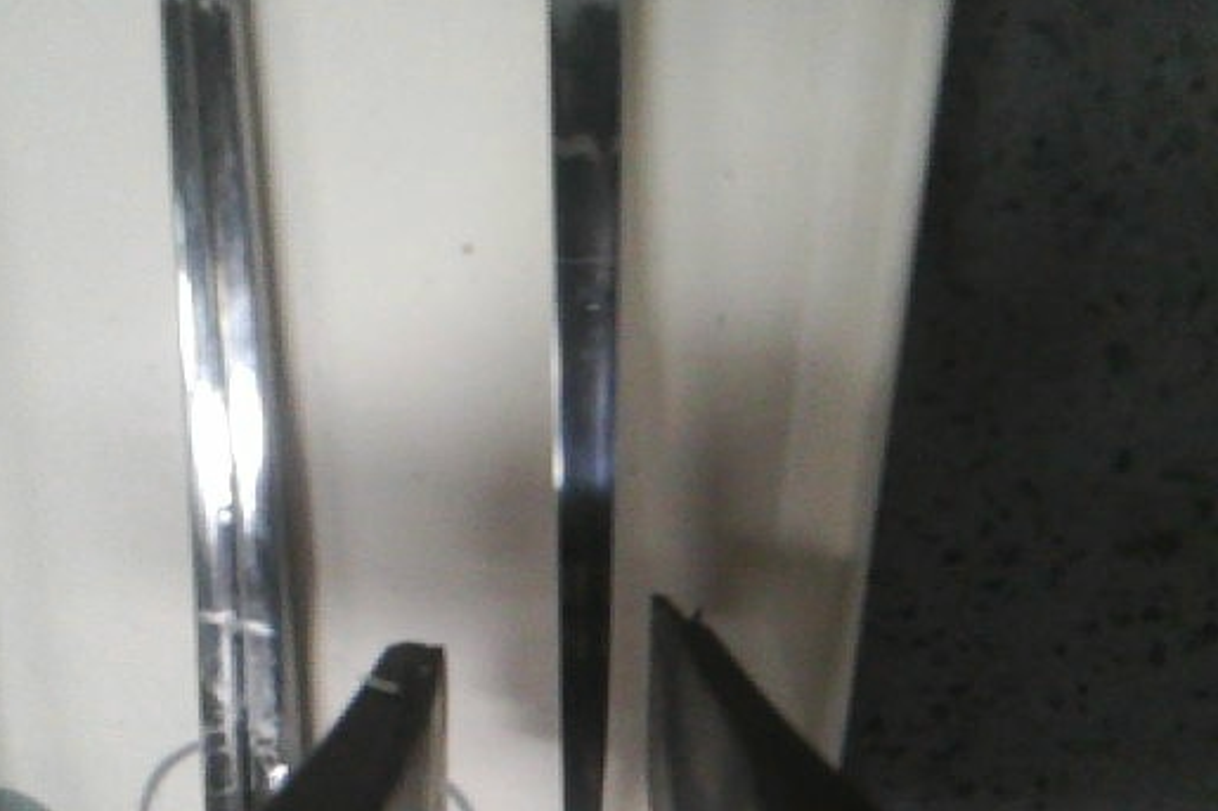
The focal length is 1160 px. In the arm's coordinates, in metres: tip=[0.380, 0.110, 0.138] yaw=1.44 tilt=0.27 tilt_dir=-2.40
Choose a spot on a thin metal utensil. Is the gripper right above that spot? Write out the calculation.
Thin metal utensil: pixel (251, 689)
Where the gripper would land: (596, 645)
Error right in the image ~ -0.044 m
Error up in the image ~ -0.009 m
Image right, in the arm's axes = (cos(yaw), sin(yaw)) = (cos(1.44), sin(1.44)) = (0.130, 0.991)
Image up, in the arm's axes = (-sin(yaw), cos(yaw)) = (-0.991, 0.130)
Move = error right * image right + error up * image up = -0.044 * (0.130, 0.991) + (-0.009) * (-0.991, 0.130) = (0.003, -0.045) m
Goal = tip + move = (0.380, 0.110) + (0.003, -0.045) = (0.383, 0.065) m
Length of the move = sqrt(0.003**2 + (-0.045)**2) = 0.045 m
Lined up (within 0.02 m)? 0.045 >= 0.02, so no
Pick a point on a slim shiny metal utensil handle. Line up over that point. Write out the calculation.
Slim shiny metal utensil handle: pixel (578, 377)
Where the gripper would land: (596, 645)
Error right in the image ~ -0.001 m
Error up in the image ~ 0.032 m
Image right, in the arm's axes = (cos(yaw), sin(yaw)) = (cos(1.44), sin(1.44)) = (0.130, 0.991)
Image up, in the arm's axes = (-sin(yaw), cos(yaw)) = (-0.991, 0.130)
Move = error right * image right + error up * image up = -0.001 * (0.130, 0.991) + 0.032 * (-0.991, 0.130) = (-0.032, 0.003) m
Goal = tip + move = (0.380, 0.110) + (-0.032, 0.003) = (0.348, 0.113) m
Length of the move = sqrt((-0.032)**2 + 0.003**2) = 0.032 m
Lined up before moving (within 0.02 m)? 0.032 >= 0.02, so no
